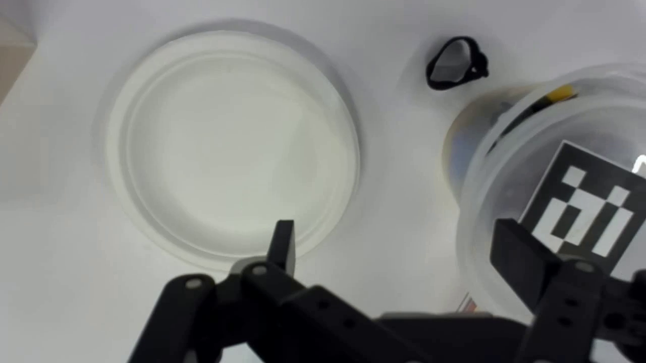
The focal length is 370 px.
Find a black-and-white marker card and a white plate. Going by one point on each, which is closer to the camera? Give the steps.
Black-and-white marker card: pixel (584, 216), depth ≈ 17.0 cm
White plate: pixel (232, 145), depth ≈ 22.4 cm
Comparison: 17.0 < 22.4
Answer: black-and-white marker card
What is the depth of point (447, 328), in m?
0.09
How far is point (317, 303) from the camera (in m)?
0.09
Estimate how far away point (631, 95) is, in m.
0.16
